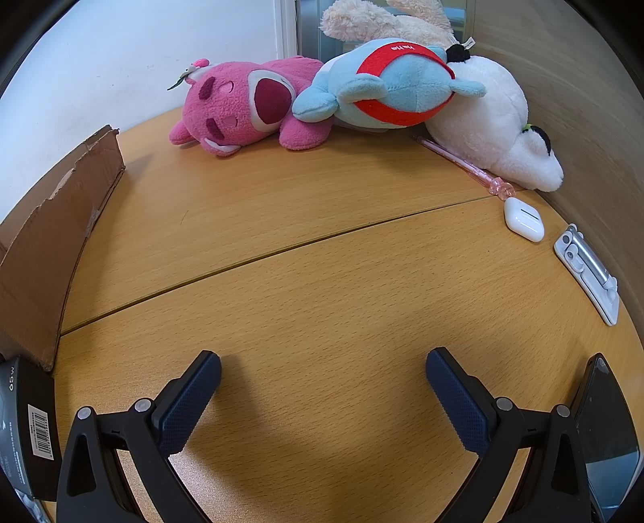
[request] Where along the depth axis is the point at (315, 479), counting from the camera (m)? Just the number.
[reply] 0.079
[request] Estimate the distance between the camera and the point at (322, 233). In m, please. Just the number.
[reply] 0.159
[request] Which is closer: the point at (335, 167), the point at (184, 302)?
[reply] point at (184, 302)
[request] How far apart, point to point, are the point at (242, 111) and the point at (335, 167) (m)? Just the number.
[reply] 0.112
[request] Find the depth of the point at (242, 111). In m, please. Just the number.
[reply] 0.195
